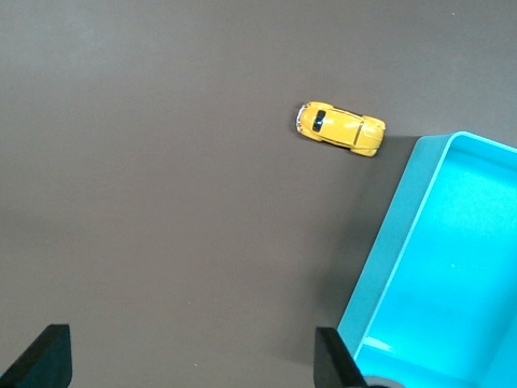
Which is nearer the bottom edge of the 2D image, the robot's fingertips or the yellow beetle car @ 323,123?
the robot's fingertips

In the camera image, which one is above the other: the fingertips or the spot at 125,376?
the fingertips

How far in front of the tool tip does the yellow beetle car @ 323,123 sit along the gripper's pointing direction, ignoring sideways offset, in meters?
0.354 m

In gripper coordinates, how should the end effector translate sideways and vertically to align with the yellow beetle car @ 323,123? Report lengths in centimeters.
13.4 cm to the right, 9.4 cm up

